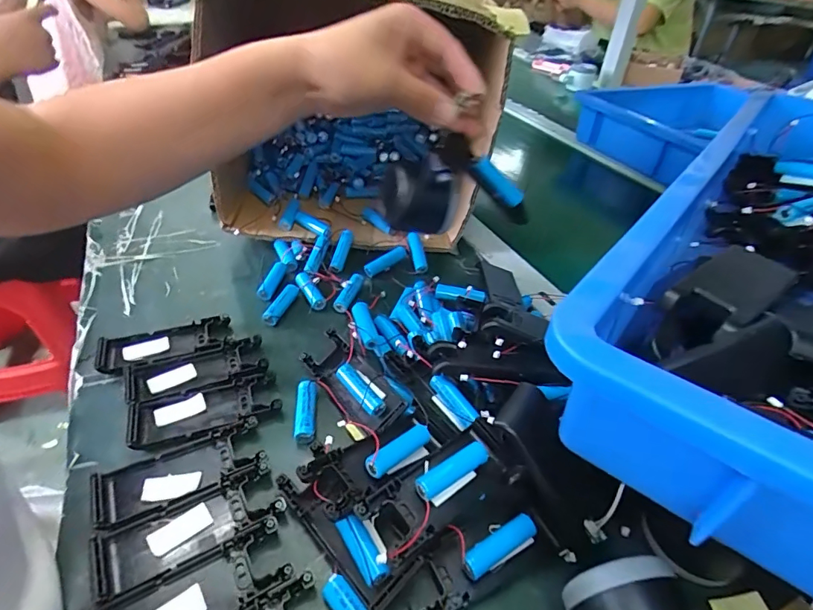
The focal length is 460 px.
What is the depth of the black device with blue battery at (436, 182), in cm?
36.7
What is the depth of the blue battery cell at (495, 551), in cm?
27.4
